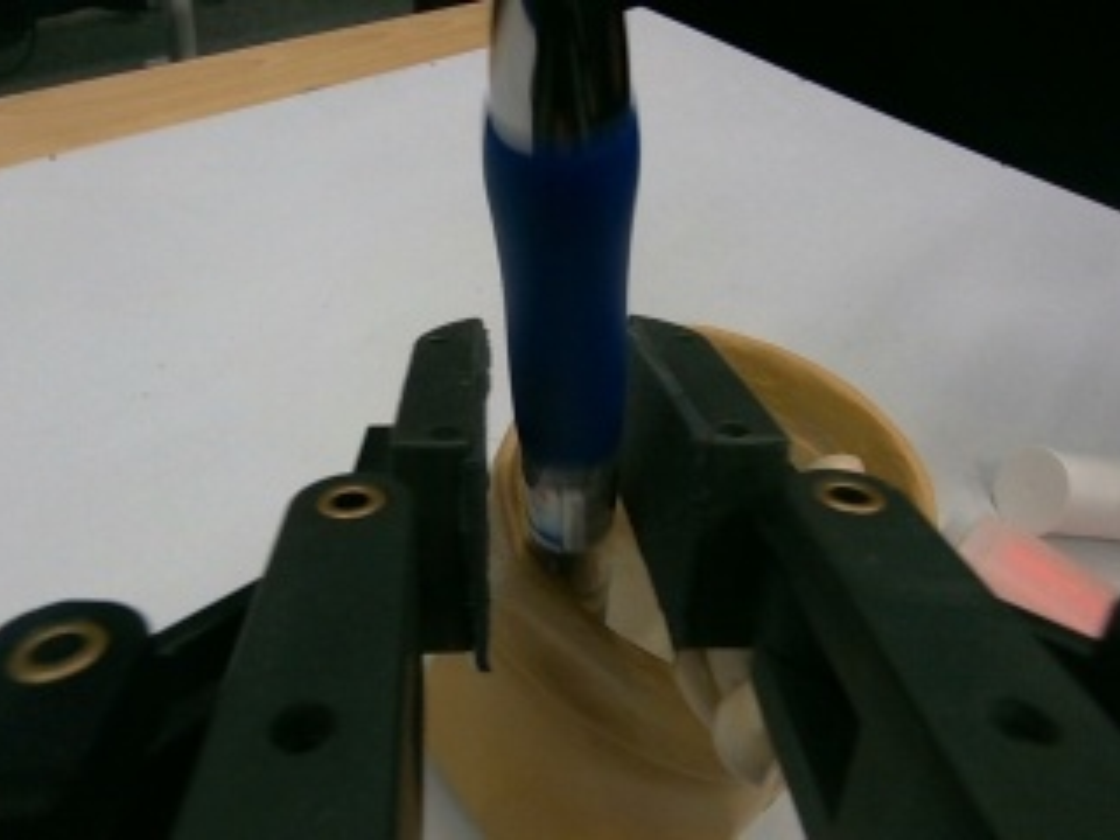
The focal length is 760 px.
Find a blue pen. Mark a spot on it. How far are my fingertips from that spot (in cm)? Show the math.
Where the fingertips would meet: pixel (569, 463), depth ~ 11.2 cm
Blue pen: pixel (558, 229), depth ~ 5.8 cm
Ahead = object depth - fingertip depth = 5.8 - 11.2 = -5.4 cm
Right of the fingertips ~ -0.6 cm
Down from the fingertips ~ -2.1 cm
Total distance = sqrt(ahead**2 + right**2 + down**2) = sqrt((-5.4)**2 + (-0.6)**2 + (-2.1)**2) = 5.8 cm
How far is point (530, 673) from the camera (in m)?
0.10
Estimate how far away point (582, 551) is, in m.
0.09
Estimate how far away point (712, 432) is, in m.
0.08
